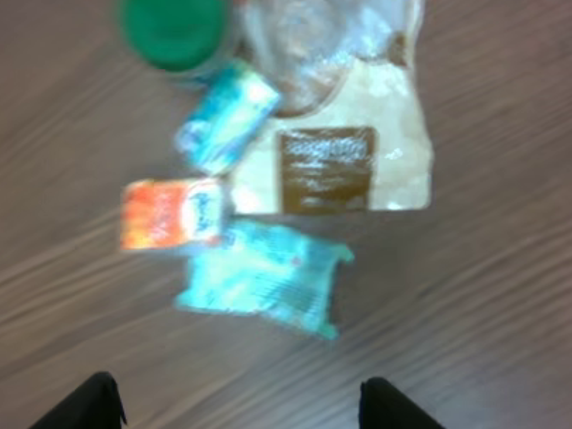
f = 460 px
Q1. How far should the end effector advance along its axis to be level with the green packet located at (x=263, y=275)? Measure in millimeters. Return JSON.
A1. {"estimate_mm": 224}

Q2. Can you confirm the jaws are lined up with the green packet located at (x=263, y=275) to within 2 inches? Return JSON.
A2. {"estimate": false}

